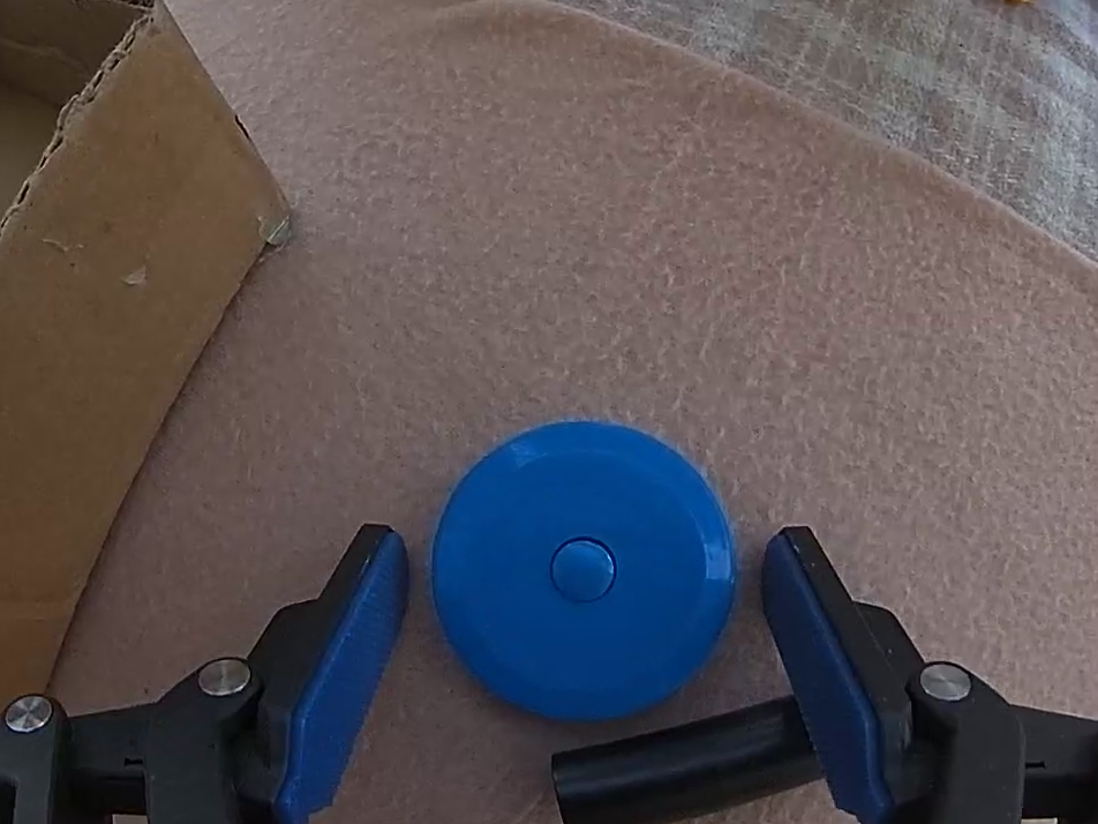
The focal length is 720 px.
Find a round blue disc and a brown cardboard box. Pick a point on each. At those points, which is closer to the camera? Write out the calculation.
Round blue disc: pixel (581, 554), depth ≈ 11.0 cm
Brown cardboard box: pixel (89, 206), depth ≈ 8.6 cm
Compare the depths: 8.6 < 11.0
Answer: brown cardboard box
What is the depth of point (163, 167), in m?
0.099
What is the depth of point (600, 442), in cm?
11.7
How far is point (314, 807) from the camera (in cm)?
6.6
